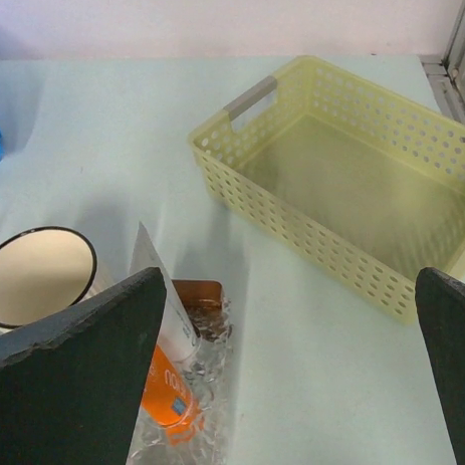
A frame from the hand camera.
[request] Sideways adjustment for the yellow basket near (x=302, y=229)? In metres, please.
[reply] right by 0.012 metres
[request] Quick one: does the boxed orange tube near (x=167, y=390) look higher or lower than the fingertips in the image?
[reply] lower
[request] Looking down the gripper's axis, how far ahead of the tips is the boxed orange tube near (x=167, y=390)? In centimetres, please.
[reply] 0.6 centimetres
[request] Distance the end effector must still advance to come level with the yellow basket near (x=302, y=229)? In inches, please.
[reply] 6.7 inches
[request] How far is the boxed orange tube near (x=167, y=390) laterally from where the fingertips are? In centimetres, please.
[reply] left by 7.4 centimetres
